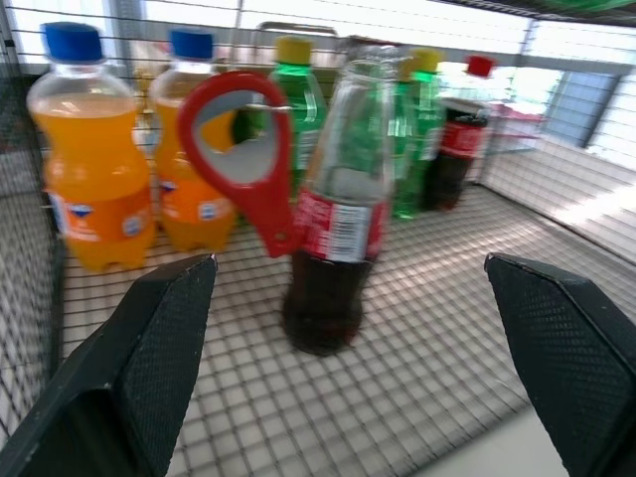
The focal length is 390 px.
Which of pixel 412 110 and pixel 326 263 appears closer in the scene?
pixel 326 263

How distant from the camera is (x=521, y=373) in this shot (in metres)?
0.086

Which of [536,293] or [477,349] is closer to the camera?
[536,293]

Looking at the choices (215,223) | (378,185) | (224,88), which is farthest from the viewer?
(215,223)

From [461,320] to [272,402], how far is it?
0.509ft

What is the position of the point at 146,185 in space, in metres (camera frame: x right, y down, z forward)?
(-0.118, -0.038, 0.272)

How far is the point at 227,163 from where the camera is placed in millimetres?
177

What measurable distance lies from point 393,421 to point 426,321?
3.65 inches

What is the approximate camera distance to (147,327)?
6.4 cm

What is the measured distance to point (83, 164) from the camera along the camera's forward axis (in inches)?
9.45

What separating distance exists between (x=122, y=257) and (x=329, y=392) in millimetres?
174

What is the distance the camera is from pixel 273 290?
0.976 feet

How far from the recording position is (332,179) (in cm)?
20.1

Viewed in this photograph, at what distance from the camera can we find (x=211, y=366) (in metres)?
0.232

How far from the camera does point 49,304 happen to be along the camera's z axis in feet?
0.830

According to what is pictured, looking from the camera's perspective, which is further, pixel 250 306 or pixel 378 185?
pixel 250 306

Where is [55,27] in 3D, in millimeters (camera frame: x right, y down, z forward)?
(-144, -116, 213)

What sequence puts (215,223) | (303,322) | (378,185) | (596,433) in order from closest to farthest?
(596,433) < (378,185) < (303,322) < (215,223)

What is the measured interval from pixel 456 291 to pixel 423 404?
0.123m

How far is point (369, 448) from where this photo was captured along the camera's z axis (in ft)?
0.655

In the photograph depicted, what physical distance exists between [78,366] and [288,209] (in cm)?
14.9

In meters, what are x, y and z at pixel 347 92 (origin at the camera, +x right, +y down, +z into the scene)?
(0.014, -0.071, 0.189)

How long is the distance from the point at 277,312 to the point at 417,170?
0.659 feet
